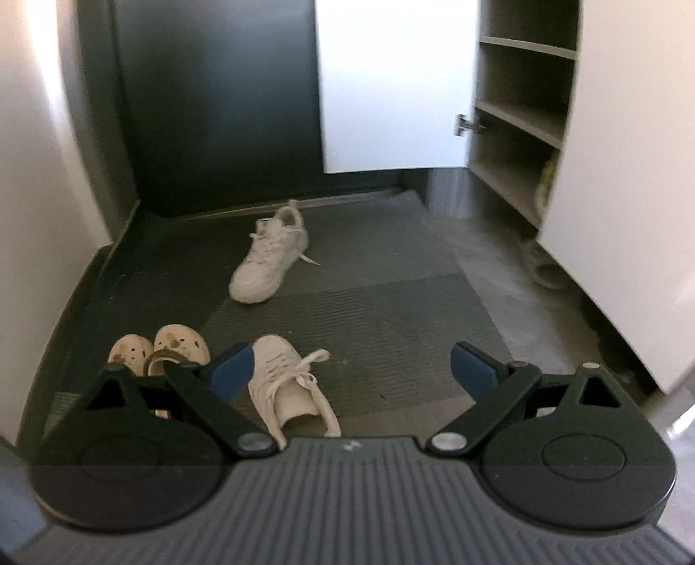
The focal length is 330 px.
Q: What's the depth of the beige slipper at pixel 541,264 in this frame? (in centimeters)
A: 73.3 cm
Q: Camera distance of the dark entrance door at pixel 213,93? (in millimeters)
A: 802 mm
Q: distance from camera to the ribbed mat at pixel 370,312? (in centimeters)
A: 69.6 cm
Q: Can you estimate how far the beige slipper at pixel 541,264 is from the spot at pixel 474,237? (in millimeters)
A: 214 mm
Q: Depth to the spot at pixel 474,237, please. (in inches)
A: 34.7 in
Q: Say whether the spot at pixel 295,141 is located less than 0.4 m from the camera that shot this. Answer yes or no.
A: No
